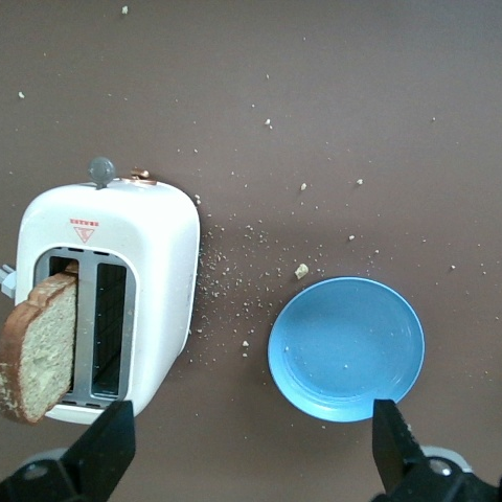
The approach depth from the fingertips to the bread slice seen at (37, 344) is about 14 cm.
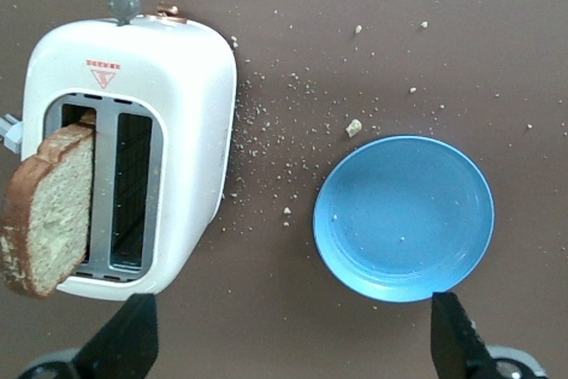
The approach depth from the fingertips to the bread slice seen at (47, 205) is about 14 cm.
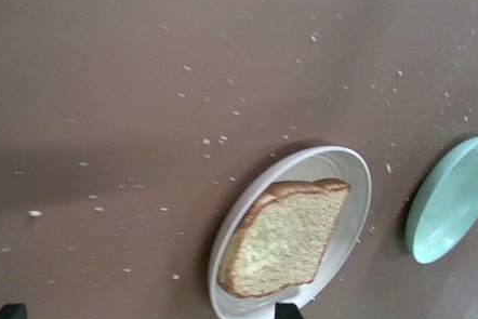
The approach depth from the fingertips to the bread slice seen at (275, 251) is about 21 cm.
